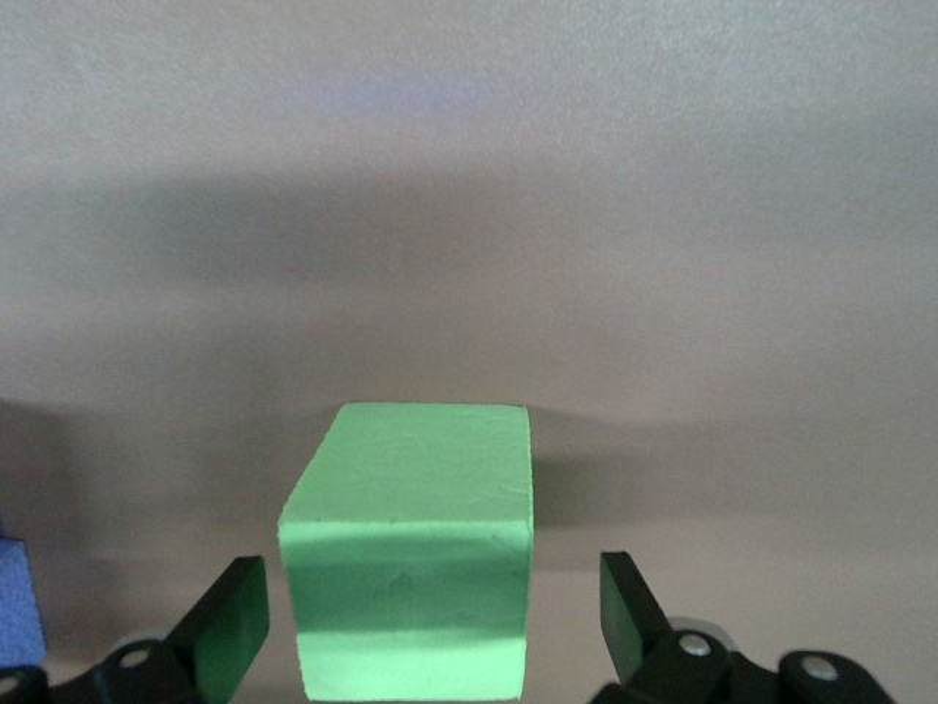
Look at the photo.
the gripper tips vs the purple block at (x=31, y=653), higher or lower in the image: higher
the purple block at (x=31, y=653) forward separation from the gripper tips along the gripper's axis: 0.052 m
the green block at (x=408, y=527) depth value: 0.122 m
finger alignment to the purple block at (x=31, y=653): 0.162 m left, 0.064 m down
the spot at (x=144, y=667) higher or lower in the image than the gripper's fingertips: lower
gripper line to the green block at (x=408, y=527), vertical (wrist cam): 0.027 m up
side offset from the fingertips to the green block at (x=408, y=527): 0.003 m left
